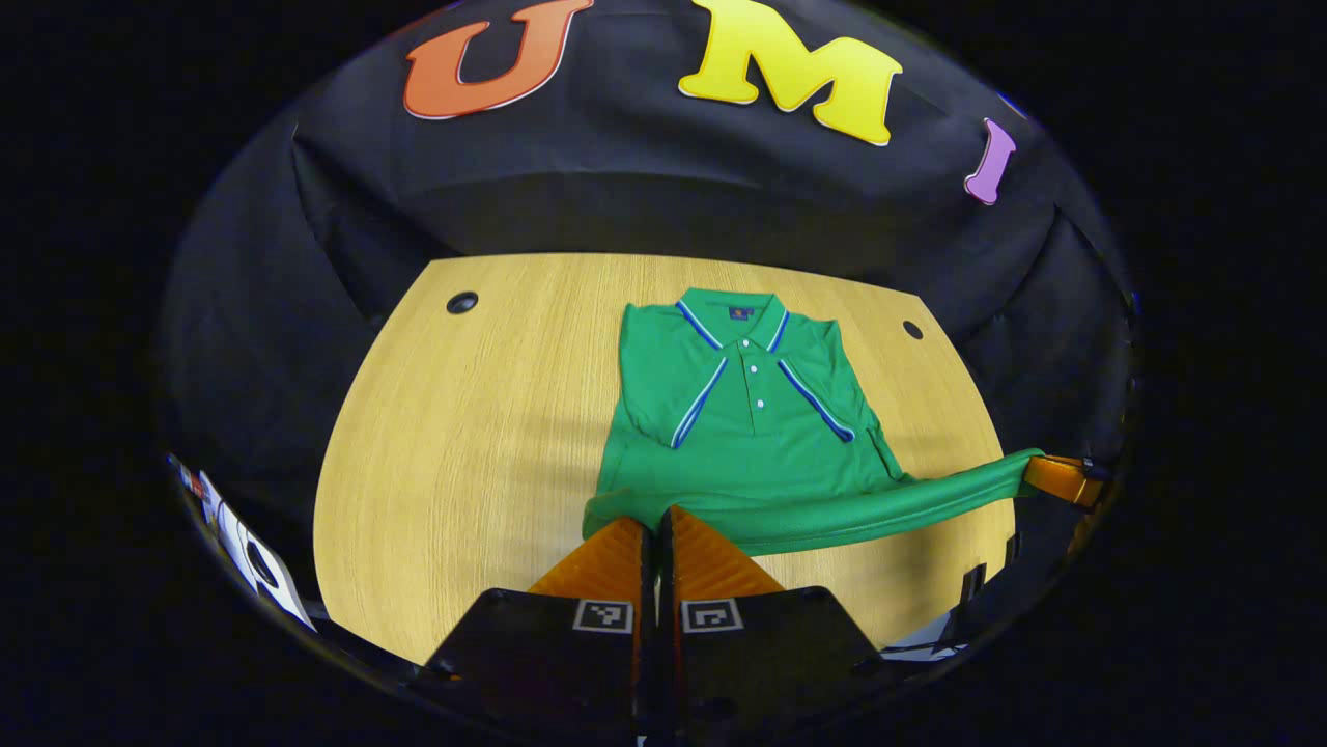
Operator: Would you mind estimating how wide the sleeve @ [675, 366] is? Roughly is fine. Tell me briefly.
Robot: Maybe 12 centimetres.
